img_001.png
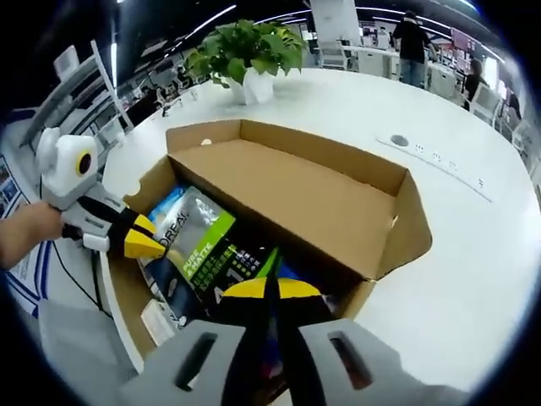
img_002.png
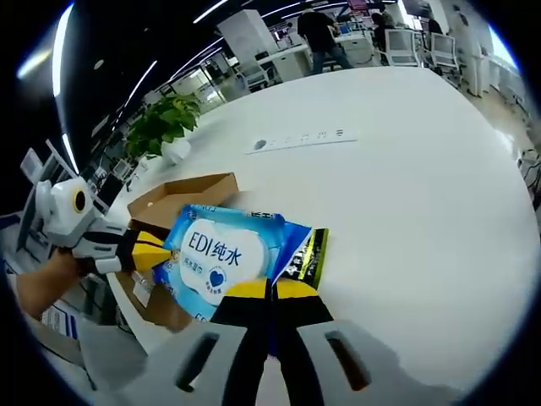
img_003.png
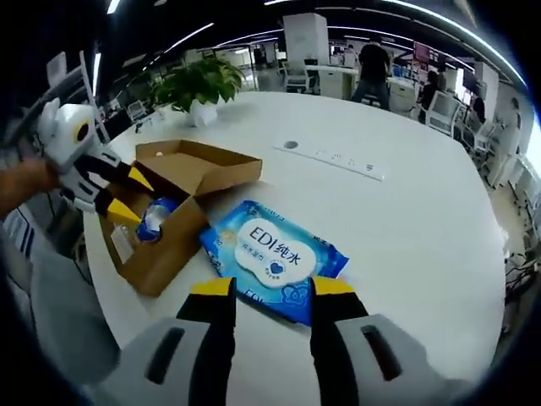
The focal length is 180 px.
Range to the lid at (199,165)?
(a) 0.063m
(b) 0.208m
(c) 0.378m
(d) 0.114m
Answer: c
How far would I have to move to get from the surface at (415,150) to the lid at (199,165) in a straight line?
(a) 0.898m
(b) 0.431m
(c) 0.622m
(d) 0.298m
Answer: c
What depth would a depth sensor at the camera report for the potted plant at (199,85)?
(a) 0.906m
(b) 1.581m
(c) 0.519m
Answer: c
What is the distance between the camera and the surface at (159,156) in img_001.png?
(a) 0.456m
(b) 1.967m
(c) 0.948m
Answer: a
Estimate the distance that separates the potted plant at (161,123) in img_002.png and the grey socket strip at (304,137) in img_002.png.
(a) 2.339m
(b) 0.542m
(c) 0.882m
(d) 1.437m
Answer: b
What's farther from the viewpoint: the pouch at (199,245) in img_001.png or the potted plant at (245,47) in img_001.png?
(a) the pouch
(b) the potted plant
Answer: b
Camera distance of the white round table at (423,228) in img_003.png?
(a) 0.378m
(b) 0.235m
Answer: b
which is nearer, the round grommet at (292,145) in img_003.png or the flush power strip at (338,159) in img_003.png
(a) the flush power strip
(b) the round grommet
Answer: a
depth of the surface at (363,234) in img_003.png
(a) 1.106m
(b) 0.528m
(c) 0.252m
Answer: c
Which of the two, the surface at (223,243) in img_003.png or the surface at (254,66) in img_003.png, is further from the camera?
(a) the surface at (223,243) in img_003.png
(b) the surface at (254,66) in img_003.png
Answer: b
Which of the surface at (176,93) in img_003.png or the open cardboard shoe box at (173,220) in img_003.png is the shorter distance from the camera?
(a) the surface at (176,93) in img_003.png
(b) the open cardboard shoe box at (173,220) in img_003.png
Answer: b
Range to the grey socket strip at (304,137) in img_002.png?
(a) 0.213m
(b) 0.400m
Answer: b
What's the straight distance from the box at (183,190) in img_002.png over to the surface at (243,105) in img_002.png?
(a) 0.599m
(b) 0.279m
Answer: a
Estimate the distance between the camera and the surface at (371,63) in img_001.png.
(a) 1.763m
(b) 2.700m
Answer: a
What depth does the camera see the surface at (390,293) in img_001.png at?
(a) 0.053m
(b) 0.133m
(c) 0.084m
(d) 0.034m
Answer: b
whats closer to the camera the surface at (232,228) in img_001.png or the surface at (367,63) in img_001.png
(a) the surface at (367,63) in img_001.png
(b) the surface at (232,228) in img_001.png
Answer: b
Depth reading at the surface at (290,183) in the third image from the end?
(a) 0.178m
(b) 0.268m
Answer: a
